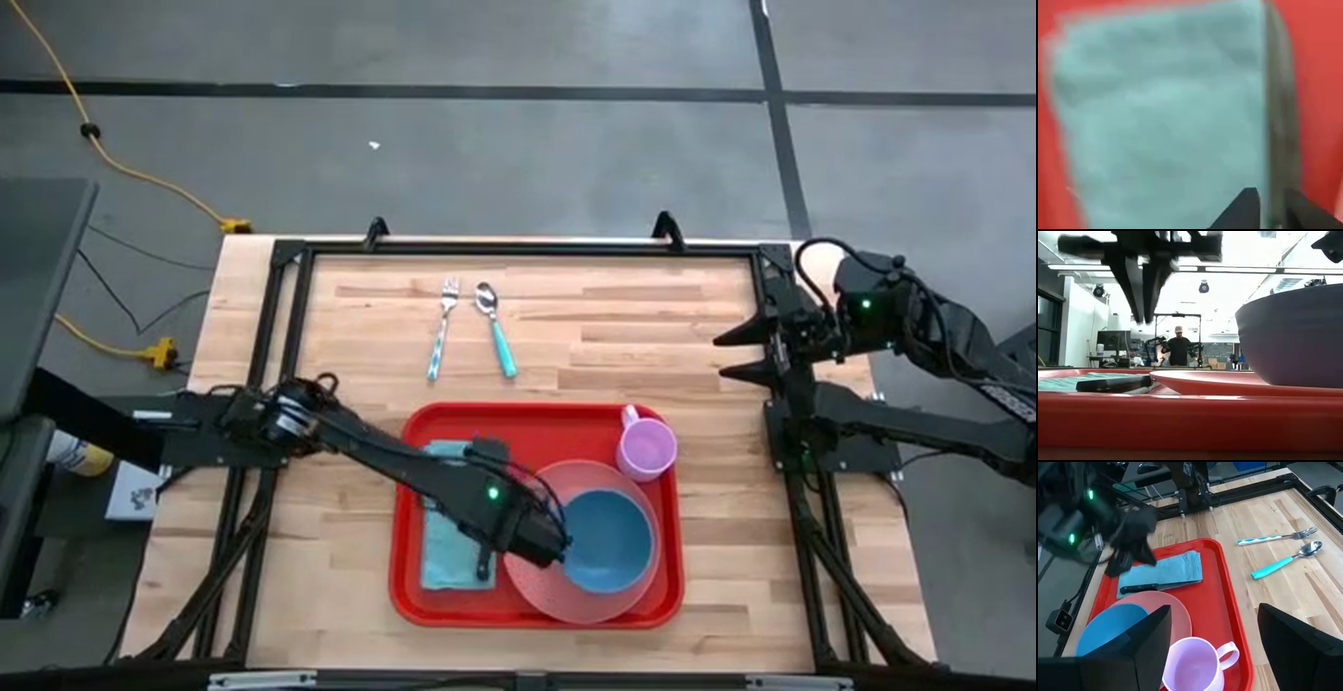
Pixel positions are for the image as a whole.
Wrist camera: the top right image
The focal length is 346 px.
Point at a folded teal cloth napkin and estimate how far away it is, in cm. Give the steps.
Position in the image: (1160, 134)
Opposite edges: (1064, 153), (1266, 115)
Span in the image = sqrt((1266 - 1064)^2 + (153 - 115)^2) = 206 px
Real span ≈ 12.1 cm
Distance = focal length * real span / span in the image = 346 * 12.1 / 206 = 20.3 cm
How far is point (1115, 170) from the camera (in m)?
0.20
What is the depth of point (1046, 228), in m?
0.20
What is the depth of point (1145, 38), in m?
0.19
